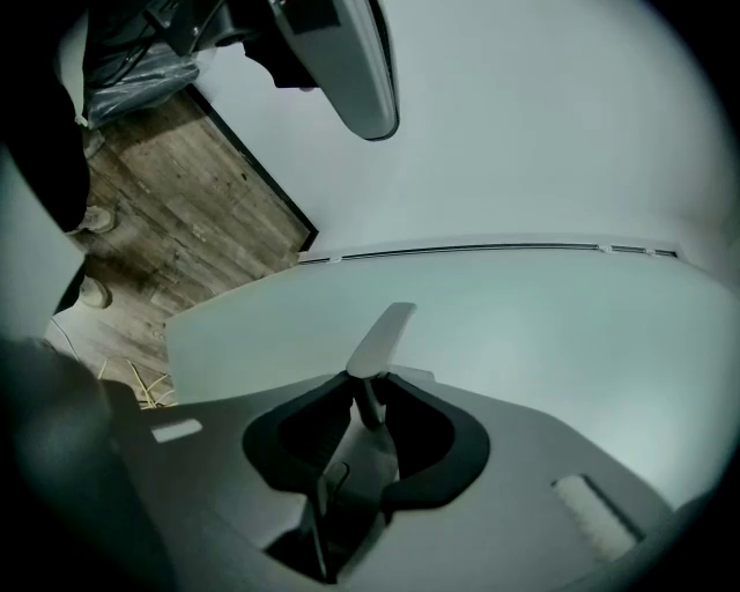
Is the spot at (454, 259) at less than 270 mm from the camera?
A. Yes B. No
B
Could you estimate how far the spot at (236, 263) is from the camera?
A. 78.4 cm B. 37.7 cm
A
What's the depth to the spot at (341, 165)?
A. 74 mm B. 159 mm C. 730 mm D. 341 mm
C
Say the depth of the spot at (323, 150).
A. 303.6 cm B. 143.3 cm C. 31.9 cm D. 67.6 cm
D
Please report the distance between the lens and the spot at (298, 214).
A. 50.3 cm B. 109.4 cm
B
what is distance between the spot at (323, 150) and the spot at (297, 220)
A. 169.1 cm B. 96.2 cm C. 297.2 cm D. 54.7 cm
D
